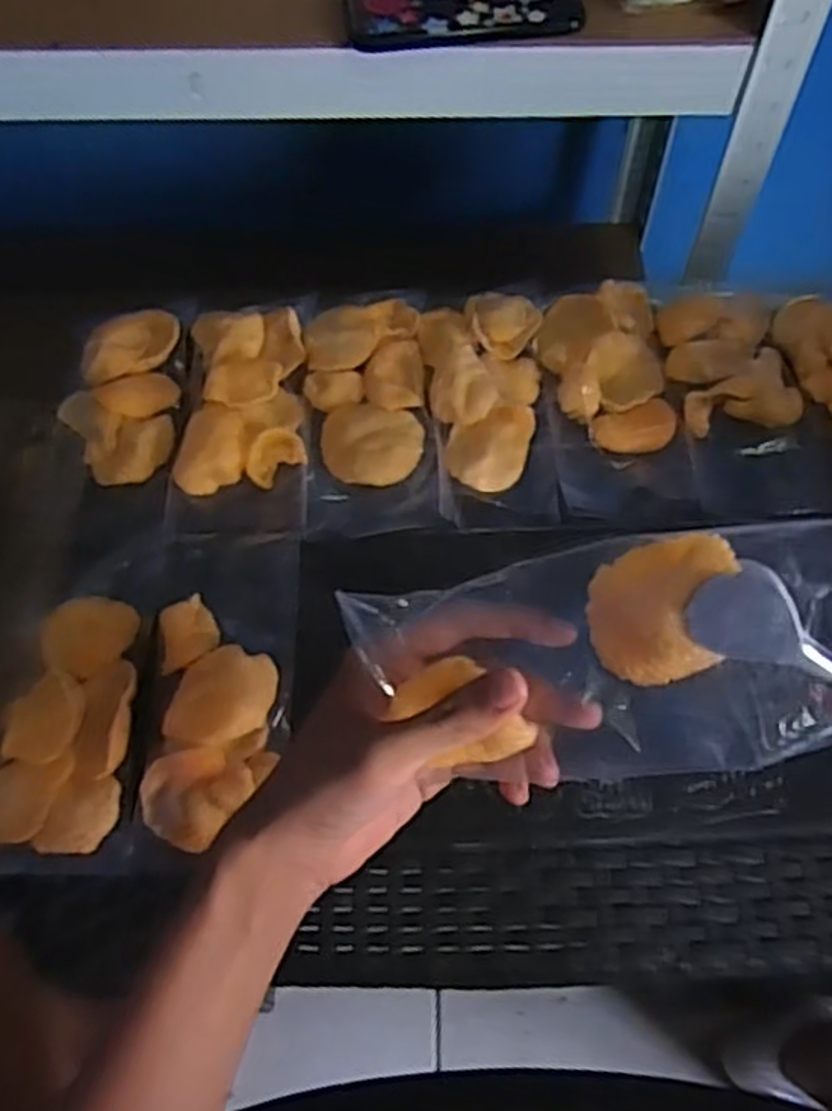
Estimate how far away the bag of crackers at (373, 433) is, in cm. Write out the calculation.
Edges: (361, 304), (376, 533)
Real span ≈ 15.5 cm
Span in the image = √((376 - 361)² + (533 - 304)²) = 229 px
Focal length ≈ 890 px
Distance = focal length · real span / span in the image = 890 · 15.5 / 229 = 60.2 cm
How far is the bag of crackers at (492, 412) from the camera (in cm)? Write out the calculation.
Edges: (477, 295), (501, 527)
Real span ≈ 15.6 cm
Span in the image = √((501 - 477)² + (527 - 295)²) = 233 px
Distance = focal length · real span / span in the image = 890 · 15.6 / 233 = 59.6 cm
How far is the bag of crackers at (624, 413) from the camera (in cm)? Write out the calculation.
Edges: (606, 281), (652, 527)
Real span ≈ 16.5 cm
Span in the image = √((652 - 606)² + (527 - 281)²) = 250 px
Distance = focal length · real span / span in the image = 890 · 16.5 / 250 = 58.7 cm
